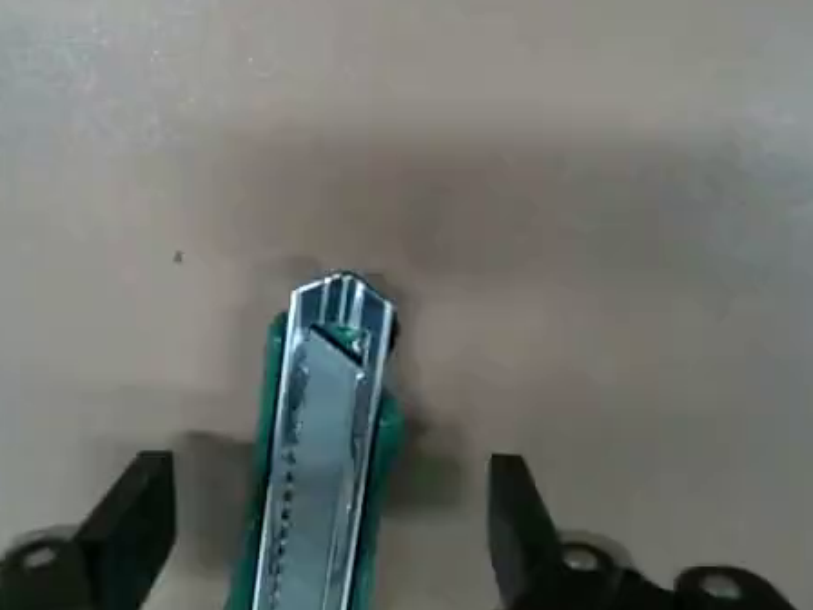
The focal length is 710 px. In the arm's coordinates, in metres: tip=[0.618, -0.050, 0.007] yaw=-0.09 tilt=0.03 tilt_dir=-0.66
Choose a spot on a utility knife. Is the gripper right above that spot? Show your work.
Utility knife: pixel (318, 474)
Spot straight below the gripper: (334, 478)
Gap right in the picture ≈ -0.003 m
Gap up in the picture ≈ 0.005 m
Picture right, in the arm's axes = (cos(yaw), sin(yaw)) = (cos(-0.09), sin(-0.09)) = (0.996, -0.090)
Picture up, in the arm's axes = (-sin(yaw), cos(yaw)) = (0.090, 0.996)
Move = gap right × picture right + gap up × picture up = -0.003 × (0.996, -0.090) + 0.005 × (0.090, 0.996) = (-0.003, 0.005) m
New position = tip + move = (0.618, -0.050) + (-0.003, 0.005) = (0.615, -0.045) m
Distance to move = √((-0.003)² + 0.005²) = 0.006 m
Lined up (within 0.02 m)? 0.006 < 0.02, so yes
